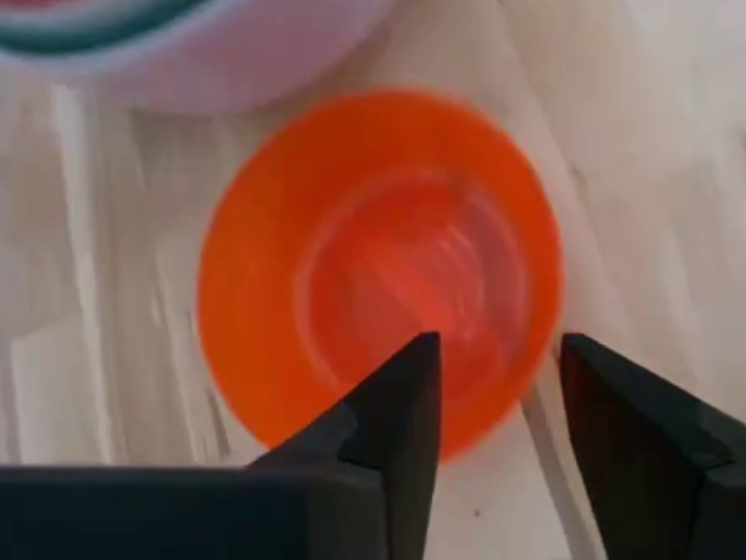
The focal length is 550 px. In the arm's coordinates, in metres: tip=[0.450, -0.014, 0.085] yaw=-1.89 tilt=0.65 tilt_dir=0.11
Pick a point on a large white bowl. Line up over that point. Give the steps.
Large white bowl: at (244, 50)
Where the gripper would land: (554, 365)
Error right in the picture ≈ -0.074 m
Error up in the picture ≈ 0.086 m
Picture right, in the arm's axes = (cos(yaw), sin(yaw)) = (cos(-1.89), sin(-1.89)) = (-0.314, -0.949)
Picture up, in the arm's axes = (-sin(yaw), cos(yaw)) = (0.949, -0.314)
Move = error right × picture right + error up × picture up = -0.074 × (-0.314, -0.949) + 0.086 × (0.949, -0.314) = (0.105, 0.043) m
Target = tip + move = (0.450, -0.014) + (0.105, 0.043) = (0.555, 0.029) m
Length of the move = √(0.105² + 0.043²) = 0.113 m
Lined up already (within 0.02 m)? 0.113 ≥ 0.02, so no
